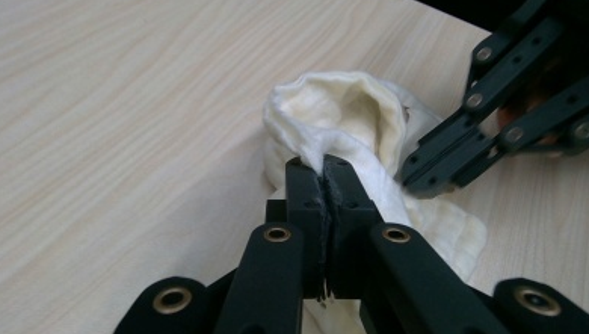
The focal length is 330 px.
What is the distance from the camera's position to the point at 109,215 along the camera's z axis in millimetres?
163

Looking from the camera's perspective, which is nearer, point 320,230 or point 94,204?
point 320,230

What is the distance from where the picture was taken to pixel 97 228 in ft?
0.52

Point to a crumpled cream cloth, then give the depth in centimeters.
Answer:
(345, 117), 16.3 centimeters

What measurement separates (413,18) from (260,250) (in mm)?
321

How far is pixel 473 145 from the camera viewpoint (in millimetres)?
141

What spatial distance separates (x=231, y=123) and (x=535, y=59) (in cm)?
15.9

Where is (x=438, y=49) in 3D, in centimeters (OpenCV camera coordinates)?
(12.9, -10.6, 29.4)

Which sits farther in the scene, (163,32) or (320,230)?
(163,32)

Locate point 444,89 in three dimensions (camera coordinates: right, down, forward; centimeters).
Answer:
(12.0, -6.1, 26.2)

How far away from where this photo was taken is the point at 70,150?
7.09 inches

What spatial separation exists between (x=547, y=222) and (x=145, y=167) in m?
0.24

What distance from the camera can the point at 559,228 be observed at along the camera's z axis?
7.94 inches

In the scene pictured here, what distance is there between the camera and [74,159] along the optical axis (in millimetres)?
177

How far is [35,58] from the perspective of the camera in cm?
21.5

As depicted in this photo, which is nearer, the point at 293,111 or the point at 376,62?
the point at 293,111

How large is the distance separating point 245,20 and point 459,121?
201mm

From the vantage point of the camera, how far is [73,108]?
197 millimetres
